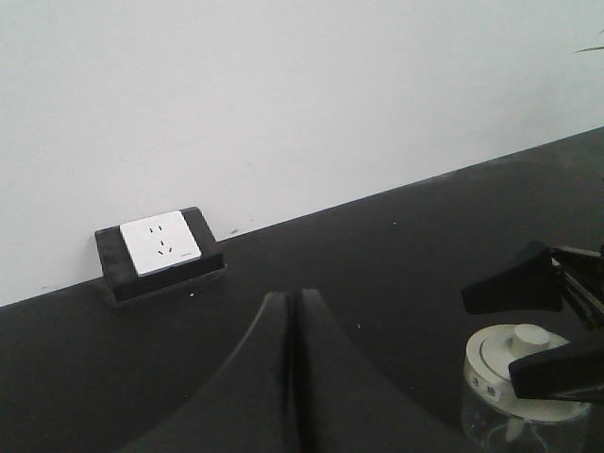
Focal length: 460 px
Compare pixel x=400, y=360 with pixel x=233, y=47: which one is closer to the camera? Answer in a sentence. Comparing how far pixel x=400, y=360 and pixel x=233, y=47 are from the camera, the nearer is pixel x=400, y=360.
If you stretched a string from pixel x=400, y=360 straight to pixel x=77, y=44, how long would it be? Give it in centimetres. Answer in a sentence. Pixel x=400, y=360 and pixel x=77, y=44 are 50.9 centimetres apart.
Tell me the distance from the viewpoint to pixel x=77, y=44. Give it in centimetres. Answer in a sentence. Judging by eye, pixel x=77, y=44 is 55.8 centimetres from the camera.
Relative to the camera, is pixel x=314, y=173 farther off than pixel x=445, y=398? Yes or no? Yes.
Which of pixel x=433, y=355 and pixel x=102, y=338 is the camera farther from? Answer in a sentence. Seen from the camera, of pixel x=433, y=355 and pixel x=102, y=338 the further one is pixel x=102, y=338.
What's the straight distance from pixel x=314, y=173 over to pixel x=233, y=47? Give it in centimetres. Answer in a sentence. The straight-line distance between pixel x=314, y=173 and pixel x=233, y=47 is 25.1 centimetres.
